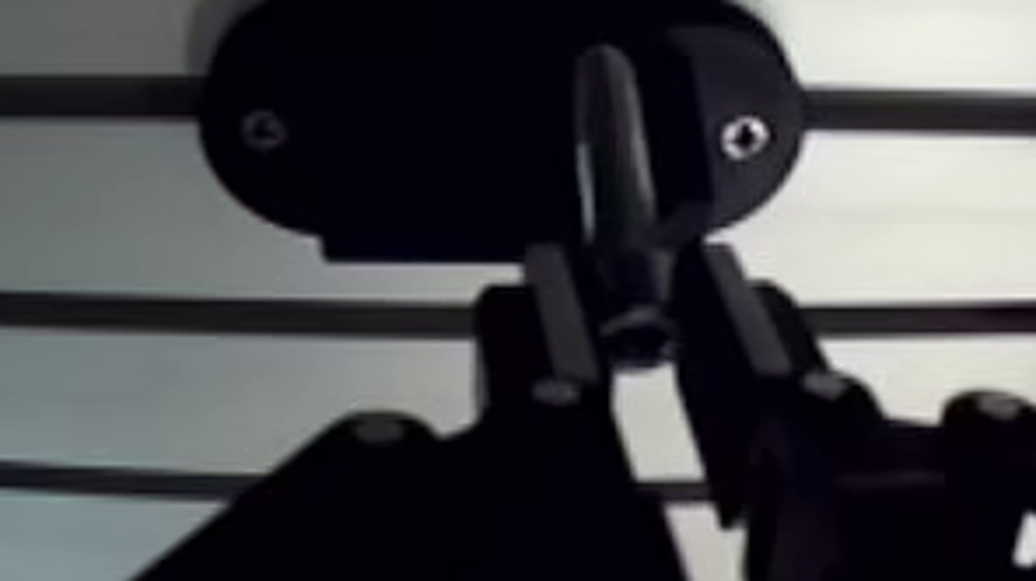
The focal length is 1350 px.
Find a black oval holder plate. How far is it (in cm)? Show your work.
Location: (386, 89)
Opposite edges: (201, 124), (803, 124)
Apparent size = 803 − 201 = 602 px
Physical size ≈ 10.3 cm
Distance from the camera = focal length × physical size ÷ apparent size = 1350 × 10.3 ÷ 602 = 23.1 cm
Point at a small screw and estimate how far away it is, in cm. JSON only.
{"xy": [747, 134], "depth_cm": 22.7}
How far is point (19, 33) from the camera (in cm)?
22.9
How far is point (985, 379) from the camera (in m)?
0.272
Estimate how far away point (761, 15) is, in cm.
22.4
